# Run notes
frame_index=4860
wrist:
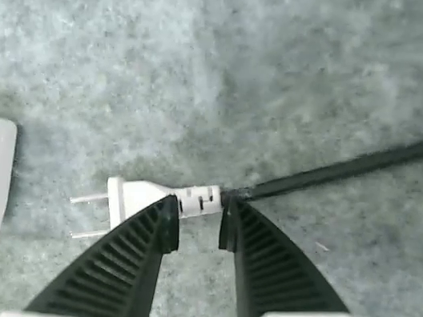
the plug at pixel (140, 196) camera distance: 13.2 cm
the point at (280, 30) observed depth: 11.4 cm
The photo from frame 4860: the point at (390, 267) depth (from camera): 11.8 cm
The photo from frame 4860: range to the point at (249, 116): 12.0 cm
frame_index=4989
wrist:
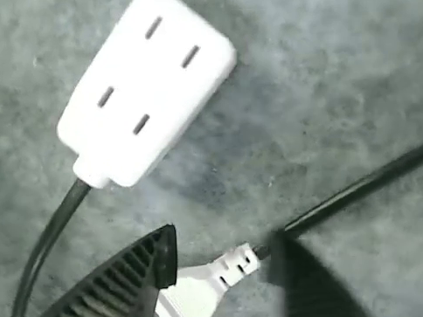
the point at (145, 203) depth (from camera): 13.5 cm
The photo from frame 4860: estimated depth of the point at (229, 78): 12.0 cm
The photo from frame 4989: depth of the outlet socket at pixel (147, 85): 10.5 cm
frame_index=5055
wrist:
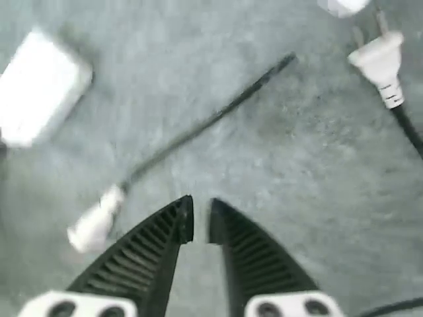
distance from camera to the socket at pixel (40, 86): 15.2 cm
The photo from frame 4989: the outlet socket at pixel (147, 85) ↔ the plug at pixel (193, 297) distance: 7.2 cm
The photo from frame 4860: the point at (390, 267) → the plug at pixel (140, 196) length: 8.7 cm
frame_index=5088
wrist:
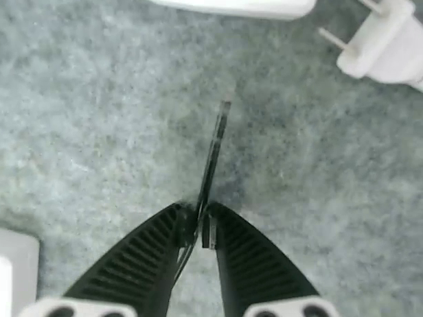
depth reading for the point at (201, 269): 13.9 cm
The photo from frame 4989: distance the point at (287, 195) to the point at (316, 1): 5.8 cm
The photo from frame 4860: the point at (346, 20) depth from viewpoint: 10.9 cm
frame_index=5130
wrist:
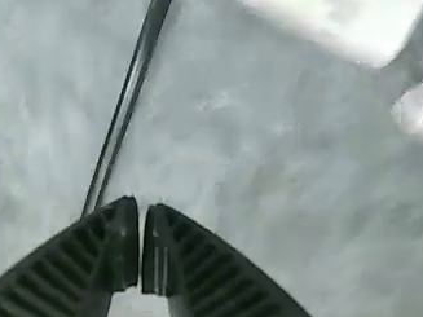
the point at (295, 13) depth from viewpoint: 16.5 cm
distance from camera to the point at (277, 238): 21.0 cm
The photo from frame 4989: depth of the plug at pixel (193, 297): 13.1 cm
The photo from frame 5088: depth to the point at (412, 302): 13.6 cm
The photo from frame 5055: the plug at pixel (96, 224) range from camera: 19.0 cm
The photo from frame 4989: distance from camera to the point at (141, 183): 13.3 cm
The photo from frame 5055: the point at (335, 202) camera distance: 19.0 cm
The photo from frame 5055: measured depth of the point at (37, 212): 19.5 cm
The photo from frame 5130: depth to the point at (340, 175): 20.1 cm
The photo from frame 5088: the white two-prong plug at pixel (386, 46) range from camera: 9.2 cm
